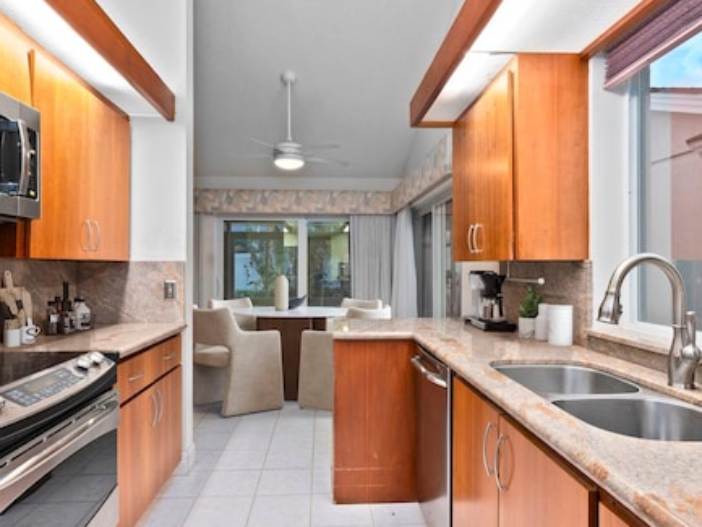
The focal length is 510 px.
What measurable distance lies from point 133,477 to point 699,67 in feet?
8.97

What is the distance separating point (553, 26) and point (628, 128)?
23.3 inches

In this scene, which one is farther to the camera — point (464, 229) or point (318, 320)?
point (318, 320)

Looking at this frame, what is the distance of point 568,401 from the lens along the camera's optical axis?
1411mm

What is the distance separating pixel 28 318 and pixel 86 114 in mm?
987

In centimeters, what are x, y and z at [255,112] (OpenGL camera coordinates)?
(-100, 158, -536)

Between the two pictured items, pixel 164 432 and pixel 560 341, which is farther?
pixel 164 432

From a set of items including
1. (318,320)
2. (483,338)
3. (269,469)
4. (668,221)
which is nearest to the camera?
(668,221)

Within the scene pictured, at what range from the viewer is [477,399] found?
1.57 meters

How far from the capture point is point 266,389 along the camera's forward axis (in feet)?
13.7

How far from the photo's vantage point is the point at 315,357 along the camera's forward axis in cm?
422

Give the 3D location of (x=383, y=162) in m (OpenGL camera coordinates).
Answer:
(0.40, 1.23, -6.22)

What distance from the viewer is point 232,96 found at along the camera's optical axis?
16.9 ft

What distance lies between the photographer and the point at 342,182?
6608 millimetres

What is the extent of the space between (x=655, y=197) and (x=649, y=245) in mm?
198

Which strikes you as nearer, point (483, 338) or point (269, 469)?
point (483, 338)

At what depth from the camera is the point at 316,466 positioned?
3041 mm

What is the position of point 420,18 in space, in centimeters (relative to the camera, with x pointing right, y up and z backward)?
(59, 206, -426)

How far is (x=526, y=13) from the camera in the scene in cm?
172

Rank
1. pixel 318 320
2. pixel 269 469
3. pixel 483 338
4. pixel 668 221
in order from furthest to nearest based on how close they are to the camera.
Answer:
pixel 318 320 > pixel 269 469 > pixel 483 338 > pixel 668 221

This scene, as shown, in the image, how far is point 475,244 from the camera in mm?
2573

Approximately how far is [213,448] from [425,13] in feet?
12.2

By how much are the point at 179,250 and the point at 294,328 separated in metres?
1.92
